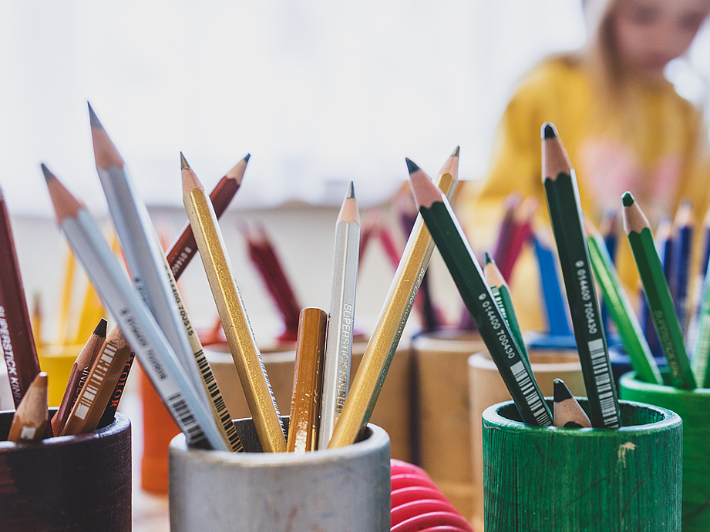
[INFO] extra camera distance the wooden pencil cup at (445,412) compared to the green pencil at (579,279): 0.2 metres
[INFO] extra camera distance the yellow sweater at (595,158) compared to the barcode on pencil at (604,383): 1.0 metres
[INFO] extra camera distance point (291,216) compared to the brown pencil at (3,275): 1.2 metres
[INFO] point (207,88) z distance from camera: 1.3 metres
